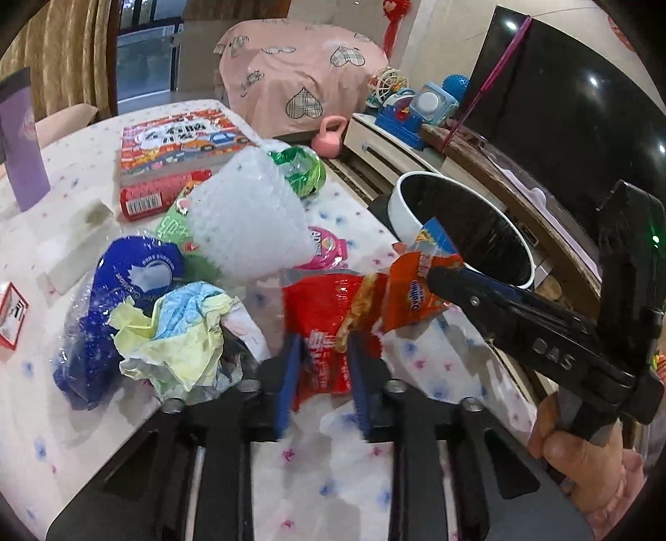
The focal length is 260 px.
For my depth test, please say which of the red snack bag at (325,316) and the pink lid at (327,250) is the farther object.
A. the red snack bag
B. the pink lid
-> B
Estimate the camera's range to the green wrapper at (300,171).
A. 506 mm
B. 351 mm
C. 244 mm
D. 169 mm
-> C
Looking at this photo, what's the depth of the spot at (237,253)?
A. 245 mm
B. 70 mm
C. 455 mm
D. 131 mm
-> D
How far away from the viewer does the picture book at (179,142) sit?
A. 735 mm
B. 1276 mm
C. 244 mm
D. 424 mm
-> C
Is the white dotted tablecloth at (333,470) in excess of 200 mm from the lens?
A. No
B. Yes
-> A
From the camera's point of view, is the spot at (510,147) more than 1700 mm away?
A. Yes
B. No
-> B
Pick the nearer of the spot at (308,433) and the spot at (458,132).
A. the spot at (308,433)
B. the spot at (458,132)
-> A
